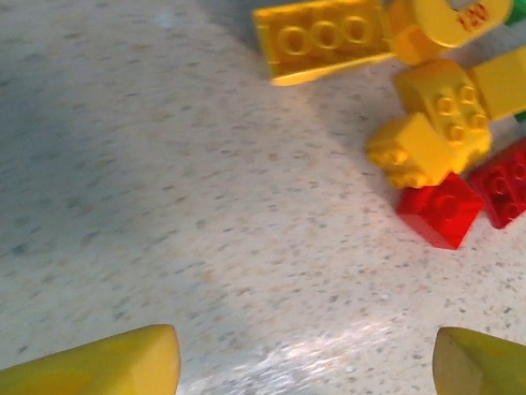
Prompt: Which side of the yellow brick at pixel (418, 154) is its near side to the gripper, right or left, as the camera sees it?
Response: left

Prompt: Which half of the frame is the worse place to drop a tool that must not touch the yellow brick at pixel (418, 154), left or right?
Response: right

Prompt: With the gripper at the image centre, which of its sides is more likely to bump the legos at pixel (450, 100), right or left?
Response: right

